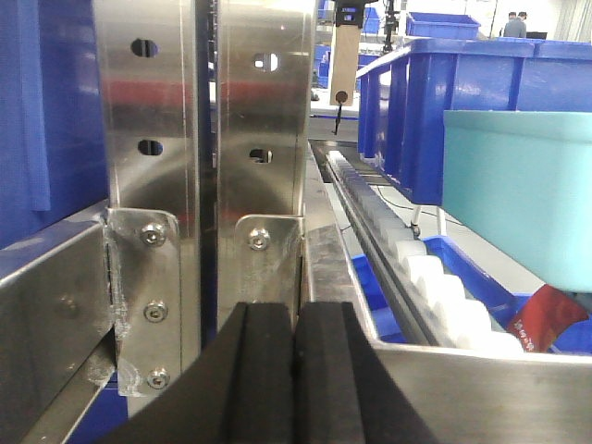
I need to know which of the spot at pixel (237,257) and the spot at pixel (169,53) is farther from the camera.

the spot at pixel (237,257)

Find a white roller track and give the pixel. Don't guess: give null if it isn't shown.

(435,277)

